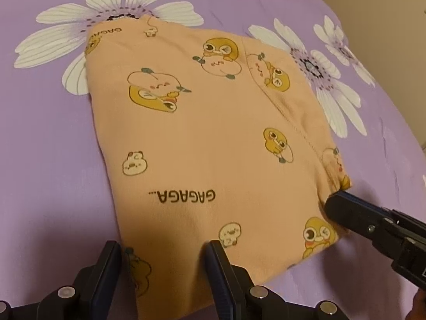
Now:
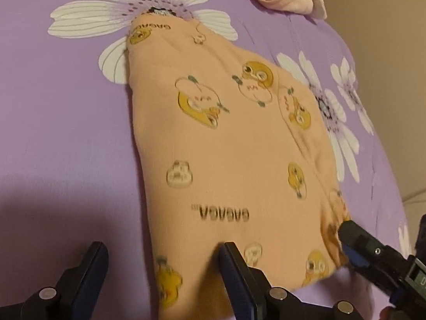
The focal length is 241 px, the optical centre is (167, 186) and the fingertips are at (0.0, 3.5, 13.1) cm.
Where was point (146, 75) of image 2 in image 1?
[99, 79]
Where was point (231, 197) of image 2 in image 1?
[195, 177]
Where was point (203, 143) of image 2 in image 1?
[160, 129]
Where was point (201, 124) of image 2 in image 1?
[157, 111]
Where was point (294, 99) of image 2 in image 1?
[267, 63]
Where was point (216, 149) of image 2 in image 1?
[173, 130]
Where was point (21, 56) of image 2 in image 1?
out of view
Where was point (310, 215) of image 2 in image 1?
[301, 179]
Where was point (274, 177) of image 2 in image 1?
[248, 146]
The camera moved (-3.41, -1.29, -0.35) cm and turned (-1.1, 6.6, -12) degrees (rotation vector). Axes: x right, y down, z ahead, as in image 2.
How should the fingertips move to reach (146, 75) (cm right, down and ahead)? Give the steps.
Same point in image 1: (99, 79)
Lens distortion: noticeable, but triangulation still works here
With the camera's turn undone = (99, 79) rotated by (1.1, -6.6, 12) degrees = (93, 54)
Disparity in x = 93 - 146 = -53 px
Pixels from centre = 93 - 167 = -74 px
Depth = (focal length * move right - pixels from centre * move ahead) / disparity = (241 * (-3.41) - (-74) * (-0.35)) / (-53) = (-821.81 - 25.9) / (-53) = -847.71 / (-53) = 16.0 cm
Right of the camera ≈ -1.4 cm
Down from the camera ≈ -8.0 cm
From the fingertips = (right, down, depth) - fingertips = (-1.4, -8.0, 16.0) - (0.0, 3.5, 13.1) = (-1.4, -11.5, 2.9) cm
Would closing now pinch that exact spot? no
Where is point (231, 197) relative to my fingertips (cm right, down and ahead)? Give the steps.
Same point in image 1: (195, 177)
Lens distortion: small
With the camera's turn undone = (195, 177) rotated by (1.1, -6.6, 12) degrees = (169, 176)
Disparity in x = 169 - 231 = -62 px
Pixels from centre = 169 - 167 = 2 px
Depth = (focal length * move right - pixels from centre * move ahead) / disparity = (241 * (-3.41) - 2 * (-0.35)) / (-62) = (-821.81 - (-0.7)) / (-62) = -821.11 / (-62) = 13.2 cm
Right of the camera = (x - centre x) * depth / focal length = (231 - 167) * 13.2 / 241 = 3.5 cm
Down from the camera = (y - centre y) * depth / focal length = (197 - 186) * 13.2 / 241 = 0.6 cm
From the fingertips = (right, down, depth) - fingertips = (3.5, 0.6, 13.2) - (0.0, 3.5, 13.1) = (3.5, -2.9, 0.1) cm
Would closing now pinch that exact spot? no
